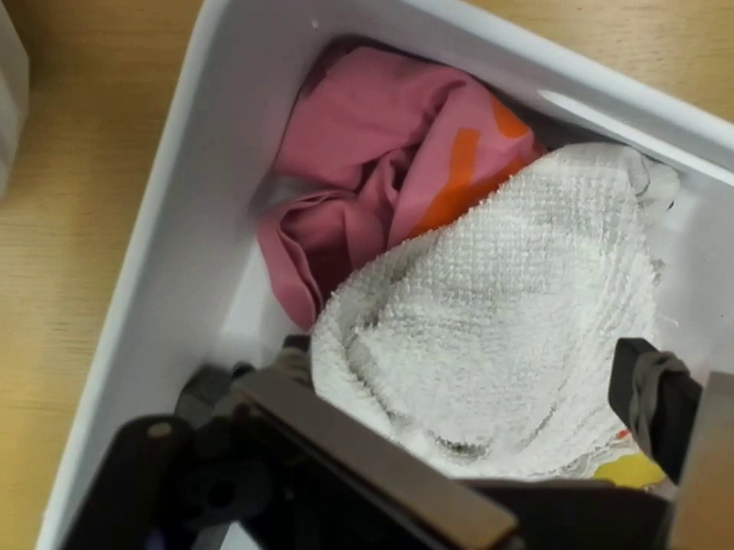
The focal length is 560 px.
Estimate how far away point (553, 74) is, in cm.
14.5
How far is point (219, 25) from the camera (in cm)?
13.4
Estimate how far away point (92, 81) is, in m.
0.299
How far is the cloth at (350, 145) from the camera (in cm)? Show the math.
Actual span ≈ 8.6 cm
Endpoints: (306, 85), (418, 235)
Apparent span = sqrt((418 - 306)^2 + (235 - 85)^2) = 187 px
Depth = focal length * actual span / apparent span = 560 * 8.6 / 187 = 25.8 cm
